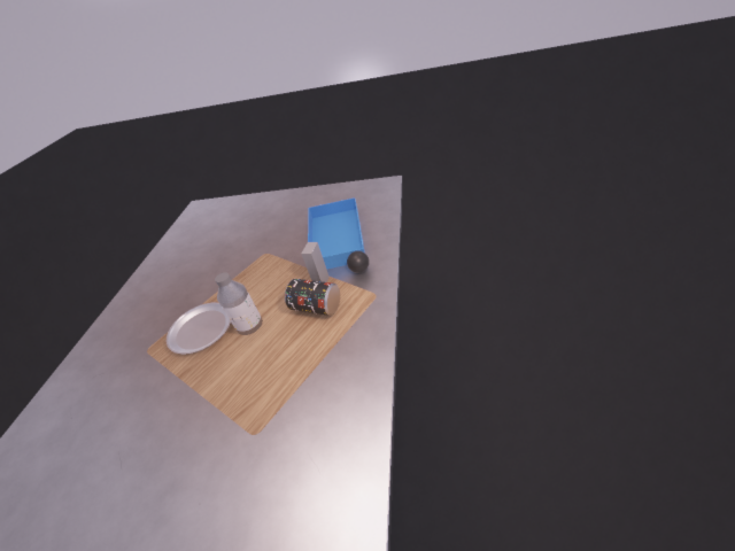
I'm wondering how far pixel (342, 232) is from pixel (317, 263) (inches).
9.2

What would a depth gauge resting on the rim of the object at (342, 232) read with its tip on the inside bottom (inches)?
1.6

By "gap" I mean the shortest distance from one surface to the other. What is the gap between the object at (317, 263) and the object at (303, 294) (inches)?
0.9

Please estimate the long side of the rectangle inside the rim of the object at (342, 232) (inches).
10.3

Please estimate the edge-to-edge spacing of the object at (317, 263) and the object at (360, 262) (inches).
2.1

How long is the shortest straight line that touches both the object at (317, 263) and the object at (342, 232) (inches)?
1.0

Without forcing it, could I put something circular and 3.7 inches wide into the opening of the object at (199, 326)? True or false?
True

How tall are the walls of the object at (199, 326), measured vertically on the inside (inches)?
0.4

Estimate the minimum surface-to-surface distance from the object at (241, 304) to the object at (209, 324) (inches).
0.5

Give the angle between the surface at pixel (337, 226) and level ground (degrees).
0

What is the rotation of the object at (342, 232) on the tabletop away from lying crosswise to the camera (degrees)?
84

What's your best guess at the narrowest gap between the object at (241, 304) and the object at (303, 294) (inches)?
2.7

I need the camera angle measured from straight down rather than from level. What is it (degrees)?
49

